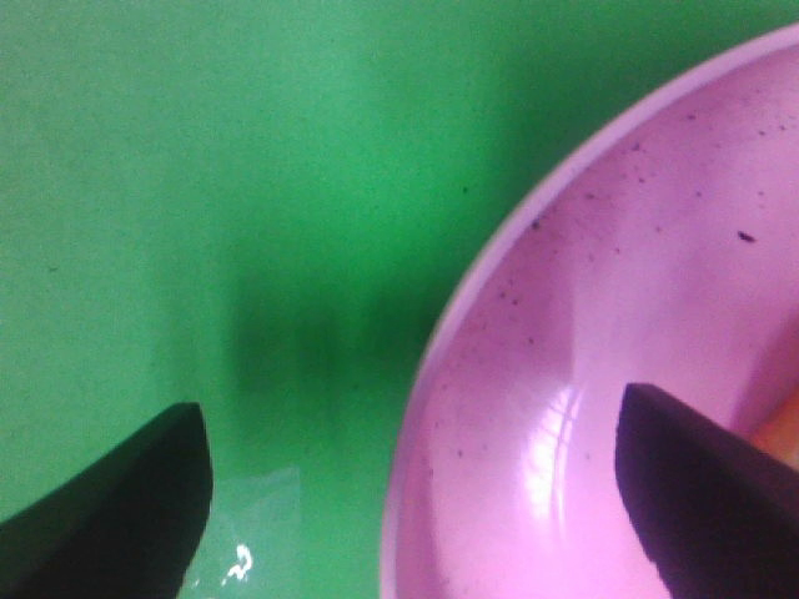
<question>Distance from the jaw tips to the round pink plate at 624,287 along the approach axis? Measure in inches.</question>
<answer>About 1.0in, forward only.</answer>
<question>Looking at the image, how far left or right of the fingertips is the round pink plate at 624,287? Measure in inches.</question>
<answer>About 2.0in right.</answer>
